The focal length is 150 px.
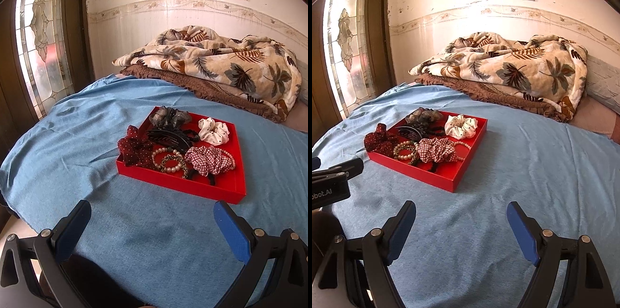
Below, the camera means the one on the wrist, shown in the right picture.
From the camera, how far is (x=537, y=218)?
0.208 metres

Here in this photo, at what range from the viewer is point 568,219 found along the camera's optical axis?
20.0 centimetres

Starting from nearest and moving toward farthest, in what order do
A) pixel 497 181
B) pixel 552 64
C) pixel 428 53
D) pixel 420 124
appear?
pixel 497 181 → pixel 420 124 → pixel 552 64 → pixel 428 53

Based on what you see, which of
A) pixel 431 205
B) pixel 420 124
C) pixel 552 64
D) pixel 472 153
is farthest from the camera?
pixel 552 64

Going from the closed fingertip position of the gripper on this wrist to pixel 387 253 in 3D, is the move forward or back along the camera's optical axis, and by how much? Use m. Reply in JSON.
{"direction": "back", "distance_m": 0.072}

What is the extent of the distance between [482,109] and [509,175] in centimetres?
31.9

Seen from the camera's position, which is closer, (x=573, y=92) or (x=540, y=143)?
(x=540, y=143)

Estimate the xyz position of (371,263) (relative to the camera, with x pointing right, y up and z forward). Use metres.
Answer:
(-0.044, -0.050, 0.042)

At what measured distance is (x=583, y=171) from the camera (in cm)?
29.2

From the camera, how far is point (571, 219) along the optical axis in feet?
0.652

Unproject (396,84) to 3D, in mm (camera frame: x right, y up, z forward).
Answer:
(-625, 648, 1116)

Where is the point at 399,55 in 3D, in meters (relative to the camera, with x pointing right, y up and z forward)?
(-0.560, 0.875, 0.957)

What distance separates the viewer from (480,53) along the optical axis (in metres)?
0.552

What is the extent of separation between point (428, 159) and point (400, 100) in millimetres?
497

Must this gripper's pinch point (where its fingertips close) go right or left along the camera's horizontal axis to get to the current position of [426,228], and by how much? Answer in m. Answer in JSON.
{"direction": "left", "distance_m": 0.056}

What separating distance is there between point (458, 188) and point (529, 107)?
1.559 feet

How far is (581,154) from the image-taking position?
1.122ft

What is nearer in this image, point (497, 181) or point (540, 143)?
point (497, 181)

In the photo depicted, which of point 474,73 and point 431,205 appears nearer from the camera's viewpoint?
point 431,205

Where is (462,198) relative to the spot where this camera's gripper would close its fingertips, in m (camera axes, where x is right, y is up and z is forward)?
(-0.002, -0.031, 0.115)

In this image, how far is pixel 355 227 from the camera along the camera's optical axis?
0.177 meters

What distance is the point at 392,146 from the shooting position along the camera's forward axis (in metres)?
0.328

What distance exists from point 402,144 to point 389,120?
0.193 metres

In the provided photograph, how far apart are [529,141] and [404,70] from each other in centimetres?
120.0

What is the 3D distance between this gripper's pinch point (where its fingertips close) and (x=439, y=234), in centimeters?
10.1

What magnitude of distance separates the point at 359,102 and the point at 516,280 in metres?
1.292

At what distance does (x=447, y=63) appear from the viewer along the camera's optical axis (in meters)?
0.653
